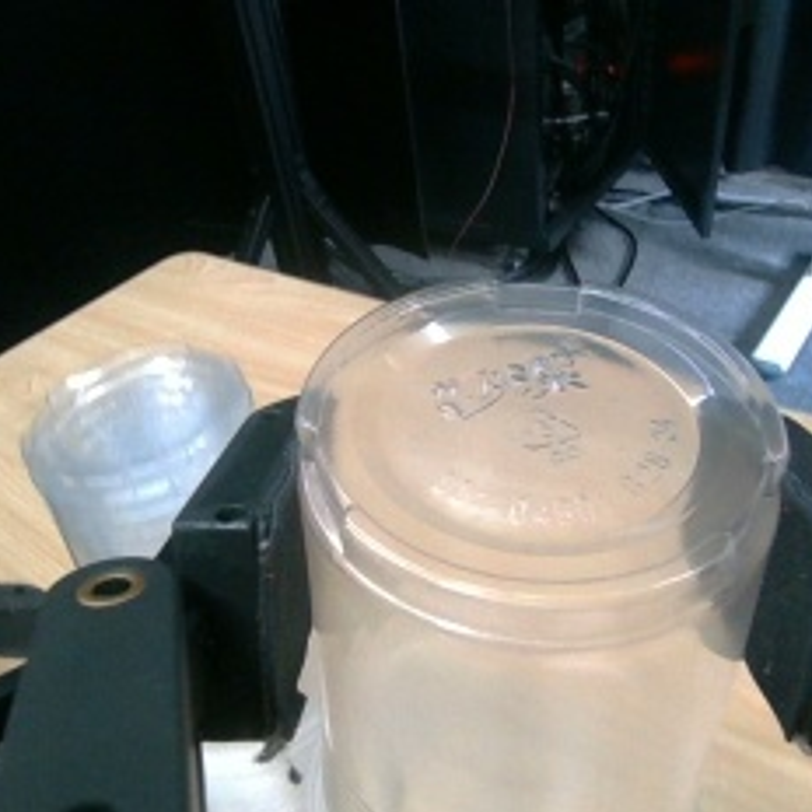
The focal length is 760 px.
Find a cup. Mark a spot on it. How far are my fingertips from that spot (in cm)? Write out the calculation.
Where the fingertips would meet: at (496, 463), depth ≈ 11.2 cm
Cup: at (544, 446), depth ≈ 8.3 cm
Ahead = object depth − fingertip depth = 8.3 − 11.2 = -2.9 cm
Right of the fingertips ≈ 0.3 cm
Down from the fingertips ≈ -0.4 cm
Straight-line distance = √(ahead² + right² + down²) = √((-2.9)² + 0.3² + (-0.4)²) = 2.9 cm
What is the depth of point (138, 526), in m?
0.16
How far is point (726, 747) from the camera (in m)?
0.28
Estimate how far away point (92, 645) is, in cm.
6.1
